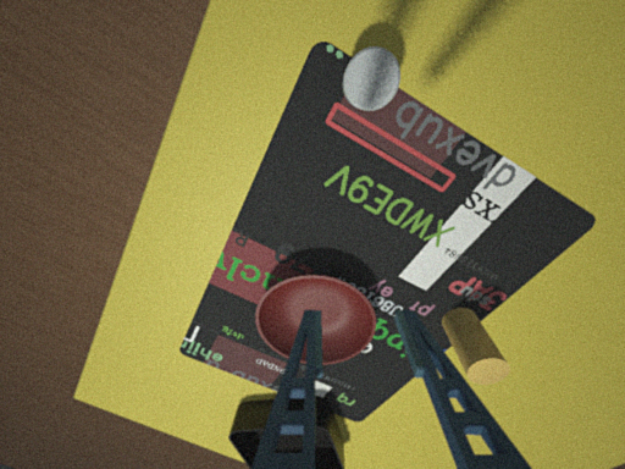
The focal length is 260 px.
- How far away does the surface at <595, 338> sit from the point where this was shot (cm)? Number only.
= 28.6
- What depth would a depth sensor at the camera report for the tray seen at <258, 417> (cm)? Number only.
= 35.7
- Is it the case that the cylinder seen at <371, 78> is closer to the camera than the bowl seen at <337, 312>?
= yes
- Would you say the surface at <587, 395> is behind the surface at <386, 293>, depth-wise, from the camera's view?
= yes
